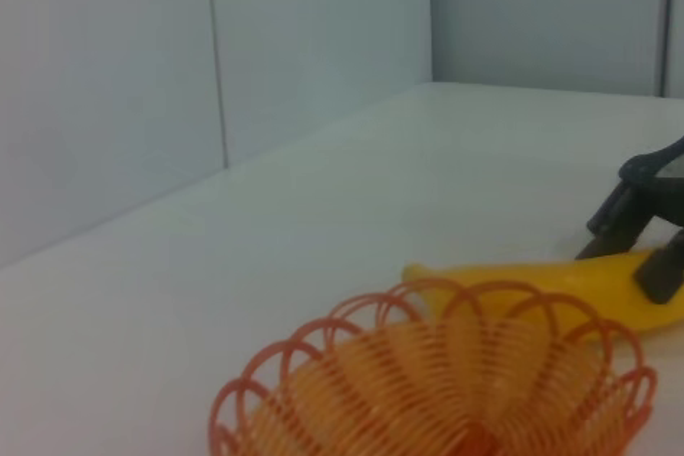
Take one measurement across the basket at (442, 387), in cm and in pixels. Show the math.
Actual size ~ 14.6 cm
Edges: (243, 371), (654, 371)
Size in the image = 654 - 243 = 411 px
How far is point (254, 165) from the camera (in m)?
0.761
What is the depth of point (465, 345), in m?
0.377
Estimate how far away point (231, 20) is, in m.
0.732
